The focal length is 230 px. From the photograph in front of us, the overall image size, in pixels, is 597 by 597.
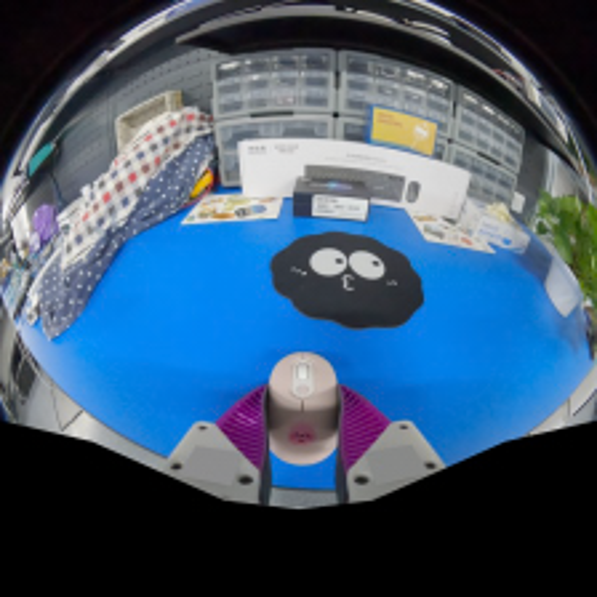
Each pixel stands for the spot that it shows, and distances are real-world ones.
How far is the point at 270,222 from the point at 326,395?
14.19 inches

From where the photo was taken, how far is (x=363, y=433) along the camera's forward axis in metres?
0.093

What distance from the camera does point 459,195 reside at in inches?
16.68

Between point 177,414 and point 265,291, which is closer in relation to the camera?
point 177,414

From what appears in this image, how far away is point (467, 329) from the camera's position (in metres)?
0.249

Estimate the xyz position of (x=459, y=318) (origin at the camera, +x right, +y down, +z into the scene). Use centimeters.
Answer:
(21.9, 2.8, 26.2)

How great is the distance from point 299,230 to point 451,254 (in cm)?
29.1

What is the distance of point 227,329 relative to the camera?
0.835 ft

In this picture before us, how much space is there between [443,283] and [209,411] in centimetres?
35.4

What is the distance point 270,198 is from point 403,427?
50.8 centimetres

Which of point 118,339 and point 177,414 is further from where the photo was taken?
point 118,339

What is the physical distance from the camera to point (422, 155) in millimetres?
379

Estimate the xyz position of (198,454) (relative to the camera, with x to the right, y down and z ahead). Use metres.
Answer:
(-0.041, 0.064, 0.072)

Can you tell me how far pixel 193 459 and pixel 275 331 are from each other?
0.188m

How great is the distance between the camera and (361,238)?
37.8 centimetres

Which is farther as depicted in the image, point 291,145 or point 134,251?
point 291,145

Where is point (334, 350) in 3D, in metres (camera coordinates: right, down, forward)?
(0.037, 0.055, 0.236)

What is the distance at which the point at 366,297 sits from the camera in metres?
0.285

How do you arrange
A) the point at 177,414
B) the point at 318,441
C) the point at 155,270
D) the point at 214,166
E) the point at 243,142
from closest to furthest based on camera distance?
the point at 318,441 → the point at 177,414 → the point at 155,270 → the point at 243,142 → the point at 214,166

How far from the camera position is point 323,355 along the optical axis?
9.14 inches

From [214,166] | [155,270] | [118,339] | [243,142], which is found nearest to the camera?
[118,339]

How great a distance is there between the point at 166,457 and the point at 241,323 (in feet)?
0.564

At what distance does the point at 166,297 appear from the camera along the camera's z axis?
288mm
